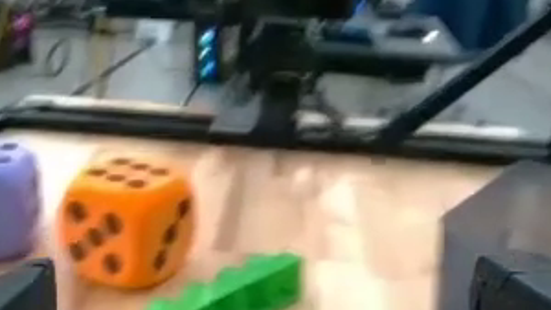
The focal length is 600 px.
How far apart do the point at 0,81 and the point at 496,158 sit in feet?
13.648

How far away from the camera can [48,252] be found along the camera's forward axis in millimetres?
475

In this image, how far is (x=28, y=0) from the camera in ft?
15.602

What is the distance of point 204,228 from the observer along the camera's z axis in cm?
54.1

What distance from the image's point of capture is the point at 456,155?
2.516ft

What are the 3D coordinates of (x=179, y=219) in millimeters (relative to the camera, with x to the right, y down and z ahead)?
(-75, 50, 451)

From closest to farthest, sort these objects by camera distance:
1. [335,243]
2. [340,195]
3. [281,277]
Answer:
[281,277]
[335,243]
[340,195]

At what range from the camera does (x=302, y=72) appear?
744 mm

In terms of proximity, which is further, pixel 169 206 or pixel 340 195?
pixel 340 195

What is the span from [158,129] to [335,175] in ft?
0.788

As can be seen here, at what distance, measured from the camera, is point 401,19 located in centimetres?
148.5

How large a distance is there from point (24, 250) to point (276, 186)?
0.280 meters

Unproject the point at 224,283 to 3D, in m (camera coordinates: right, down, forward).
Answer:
(-0.035, 0.086, 0.395)

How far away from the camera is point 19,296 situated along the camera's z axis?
8.6 centimetres

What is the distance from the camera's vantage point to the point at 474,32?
11.836 ft

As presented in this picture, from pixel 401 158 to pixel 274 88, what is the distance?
18.1cm

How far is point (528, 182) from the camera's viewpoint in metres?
0.543

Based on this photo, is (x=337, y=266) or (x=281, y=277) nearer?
(x=281, y=277)

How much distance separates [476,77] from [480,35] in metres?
3.083

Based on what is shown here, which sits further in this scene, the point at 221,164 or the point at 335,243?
the point at 221,164

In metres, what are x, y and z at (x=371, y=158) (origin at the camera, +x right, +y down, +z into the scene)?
(0.117, 0.006, 0.759)

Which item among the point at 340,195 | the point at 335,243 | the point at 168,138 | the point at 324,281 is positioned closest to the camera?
the point at 324,281

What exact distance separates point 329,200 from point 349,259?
121mm
